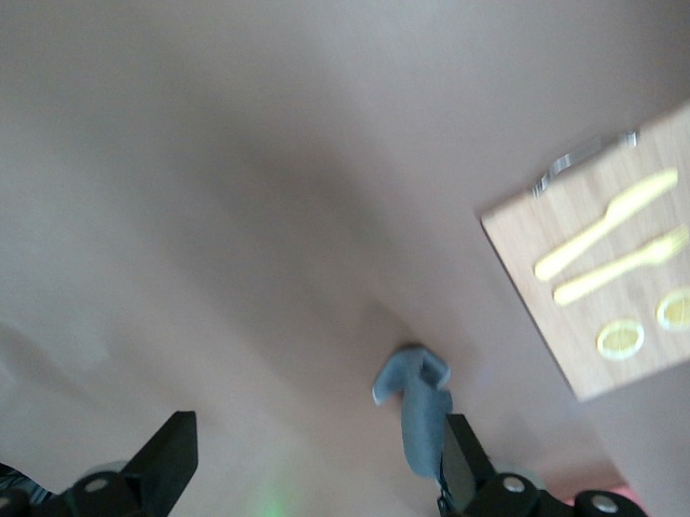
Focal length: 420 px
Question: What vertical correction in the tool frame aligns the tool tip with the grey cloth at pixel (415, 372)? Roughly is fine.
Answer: down by 12 cm

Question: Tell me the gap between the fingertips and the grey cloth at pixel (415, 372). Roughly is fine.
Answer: about 43 cm

